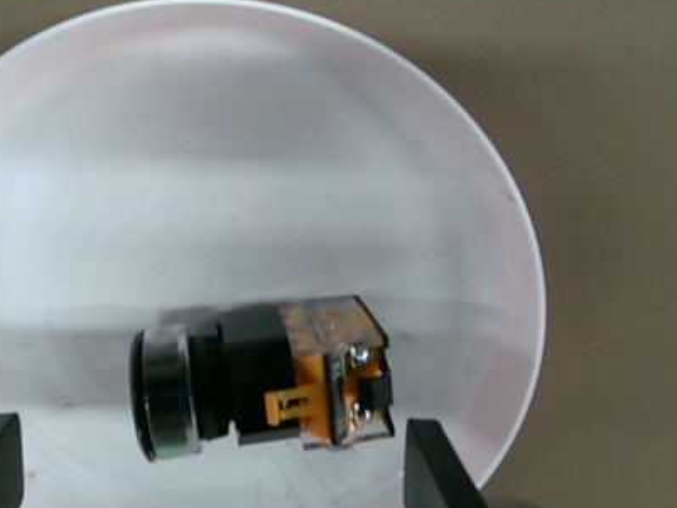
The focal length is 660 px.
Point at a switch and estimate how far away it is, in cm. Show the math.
Pixel: (259, 394)
Edge pixels: (131, 390), (388, 367)
Apparent size = sqrt((388 - 131)**2 + (390 - 367)**2) = 258 px
Actual size ~ 6.6 cm
Depth = focal length * actual size / apparent size = 660 * 6.6 / 258 = 16.9 cm
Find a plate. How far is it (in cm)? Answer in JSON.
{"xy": [206, 161], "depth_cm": 18.4}
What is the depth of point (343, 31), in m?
0.161
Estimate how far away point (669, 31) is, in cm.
17.5
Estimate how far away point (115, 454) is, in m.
0.210
